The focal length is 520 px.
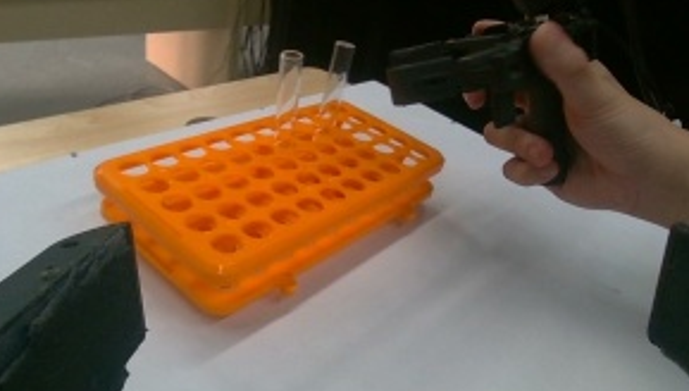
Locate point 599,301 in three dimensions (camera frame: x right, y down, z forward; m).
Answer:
(0.194, 0.081, 0.389)

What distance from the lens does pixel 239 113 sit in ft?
1.718

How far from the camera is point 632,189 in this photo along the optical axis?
13.30 inches

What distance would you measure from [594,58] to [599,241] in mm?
206

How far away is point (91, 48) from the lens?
2.275 meters

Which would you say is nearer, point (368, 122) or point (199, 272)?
point (199, 272)

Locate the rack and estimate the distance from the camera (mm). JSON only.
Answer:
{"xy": [263, 201], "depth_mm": 331}

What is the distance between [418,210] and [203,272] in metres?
0.225

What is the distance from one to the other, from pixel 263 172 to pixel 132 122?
0.717 feet

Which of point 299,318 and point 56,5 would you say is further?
point 56,5

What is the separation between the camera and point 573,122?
325 mm

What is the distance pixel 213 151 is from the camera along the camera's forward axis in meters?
0.358

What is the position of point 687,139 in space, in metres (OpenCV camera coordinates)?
(0.211, -0.034, 0.320)

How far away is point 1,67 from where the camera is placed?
1949 mm

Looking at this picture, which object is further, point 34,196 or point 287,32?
point 287,32

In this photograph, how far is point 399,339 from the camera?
0.315 meters

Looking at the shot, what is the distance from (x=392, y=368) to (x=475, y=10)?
1.099 metres

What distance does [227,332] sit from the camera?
0.292 m
